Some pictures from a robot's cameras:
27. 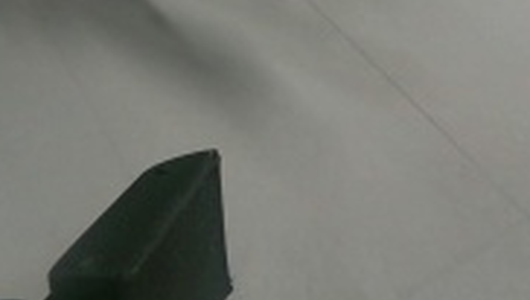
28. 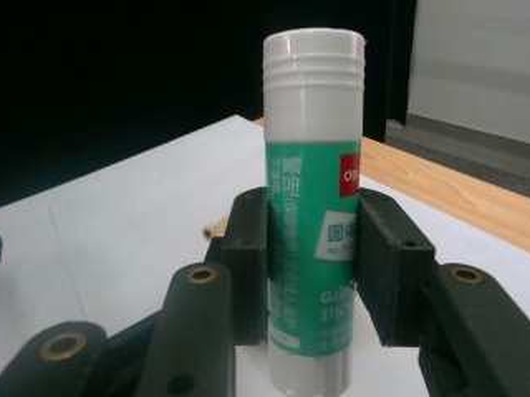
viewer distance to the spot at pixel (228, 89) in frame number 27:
0.22 m
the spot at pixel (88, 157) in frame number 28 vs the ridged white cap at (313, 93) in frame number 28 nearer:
The ridged white cap at (313, 93) in frame number 28
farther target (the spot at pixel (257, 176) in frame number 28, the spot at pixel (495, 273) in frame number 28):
The spot at pixel (257, 176) in frame number 28
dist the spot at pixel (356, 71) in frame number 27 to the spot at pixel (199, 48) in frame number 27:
0.06 m
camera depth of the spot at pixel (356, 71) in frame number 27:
0.22 m
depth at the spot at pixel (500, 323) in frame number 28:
0.05 m
